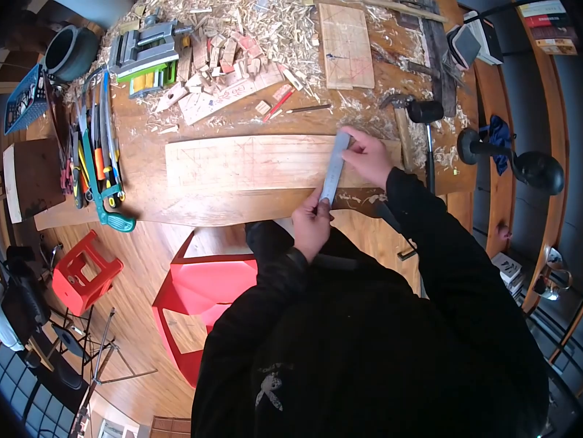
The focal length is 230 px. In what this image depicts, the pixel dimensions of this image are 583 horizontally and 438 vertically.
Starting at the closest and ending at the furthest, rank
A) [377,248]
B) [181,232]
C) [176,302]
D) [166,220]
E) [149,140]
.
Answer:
1. [149,140]
2. [166,220]
3. [176,302]
4. [181,232]
5. [377,248]

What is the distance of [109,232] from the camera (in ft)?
3.804

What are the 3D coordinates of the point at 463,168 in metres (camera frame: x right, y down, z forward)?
(0.527, -0.152, 0.530)

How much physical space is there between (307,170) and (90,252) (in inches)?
57.97

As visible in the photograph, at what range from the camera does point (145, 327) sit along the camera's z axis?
1.427 meters

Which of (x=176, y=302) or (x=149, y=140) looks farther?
(x=176, y=302)

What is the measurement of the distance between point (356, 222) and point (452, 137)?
87.2 centimetres

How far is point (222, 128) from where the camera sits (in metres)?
0.434

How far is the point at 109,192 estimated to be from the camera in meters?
0.411

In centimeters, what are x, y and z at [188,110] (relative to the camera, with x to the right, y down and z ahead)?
(-22.3, -23.0, 40.4)

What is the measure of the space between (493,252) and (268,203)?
1.312 meters

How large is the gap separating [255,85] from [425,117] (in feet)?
1.296

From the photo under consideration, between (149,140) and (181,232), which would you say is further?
(181,232)

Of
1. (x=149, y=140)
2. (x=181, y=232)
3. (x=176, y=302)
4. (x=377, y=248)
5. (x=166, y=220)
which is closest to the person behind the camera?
(x=149, y=140)

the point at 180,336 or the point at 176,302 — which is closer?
the point at 176,302

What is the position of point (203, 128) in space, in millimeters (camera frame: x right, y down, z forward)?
(-191, -192, 429)

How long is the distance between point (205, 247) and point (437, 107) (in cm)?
129.9

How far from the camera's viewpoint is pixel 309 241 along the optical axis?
0.409 m

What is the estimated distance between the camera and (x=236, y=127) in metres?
0.437

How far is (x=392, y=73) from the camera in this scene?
0.431m

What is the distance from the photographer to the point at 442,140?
1.620ft

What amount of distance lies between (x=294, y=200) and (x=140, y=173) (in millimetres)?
378

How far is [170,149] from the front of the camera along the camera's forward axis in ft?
1.390
